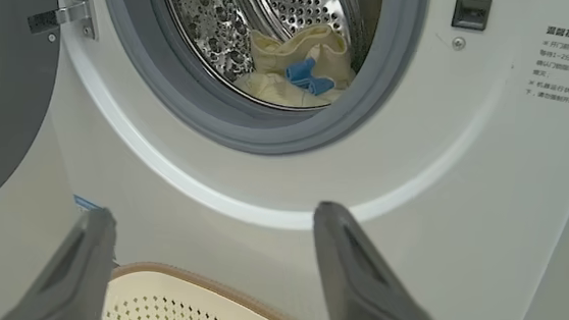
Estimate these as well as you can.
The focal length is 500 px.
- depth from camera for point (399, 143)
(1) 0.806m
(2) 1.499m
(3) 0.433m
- 3
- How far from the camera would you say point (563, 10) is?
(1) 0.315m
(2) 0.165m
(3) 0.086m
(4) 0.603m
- 1
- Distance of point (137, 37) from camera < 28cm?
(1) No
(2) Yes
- 1
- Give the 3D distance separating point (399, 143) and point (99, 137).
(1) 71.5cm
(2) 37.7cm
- 2
